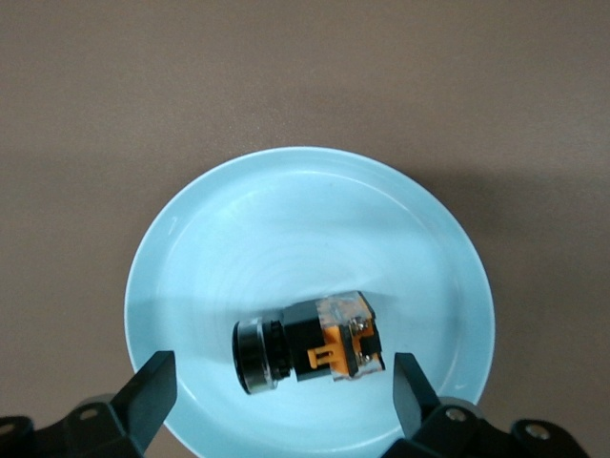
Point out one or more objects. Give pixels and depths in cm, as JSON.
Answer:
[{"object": "pale blue plate", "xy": [285, 199], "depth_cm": 18.7}, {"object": "orange switch", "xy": [307, 342], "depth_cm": 16.8}]

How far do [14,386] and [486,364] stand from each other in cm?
27.5

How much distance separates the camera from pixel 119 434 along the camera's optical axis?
90 millimetres

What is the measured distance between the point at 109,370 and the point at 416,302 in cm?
18.4

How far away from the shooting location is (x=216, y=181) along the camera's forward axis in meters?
0.179

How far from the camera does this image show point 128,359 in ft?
0.714

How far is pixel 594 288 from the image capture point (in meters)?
0.187

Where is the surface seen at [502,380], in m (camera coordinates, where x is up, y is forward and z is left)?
(-0.080, 0.200, -0.106)

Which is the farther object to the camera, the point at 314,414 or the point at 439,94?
the point at 314,414

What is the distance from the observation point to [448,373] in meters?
0.191

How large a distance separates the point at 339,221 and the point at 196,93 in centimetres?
9.7

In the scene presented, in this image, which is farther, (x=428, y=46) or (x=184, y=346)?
(x=184, y=346)

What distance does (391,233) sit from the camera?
18.5cm

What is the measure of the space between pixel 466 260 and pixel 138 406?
0.485 feet

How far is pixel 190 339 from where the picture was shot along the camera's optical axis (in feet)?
0.671

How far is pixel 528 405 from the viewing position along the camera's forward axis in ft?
0.660

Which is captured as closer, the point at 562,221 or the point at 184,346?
the point at 562,221

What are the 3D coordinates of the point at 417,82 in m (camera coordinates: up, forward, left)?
(0.073, 0.177, -0.053)
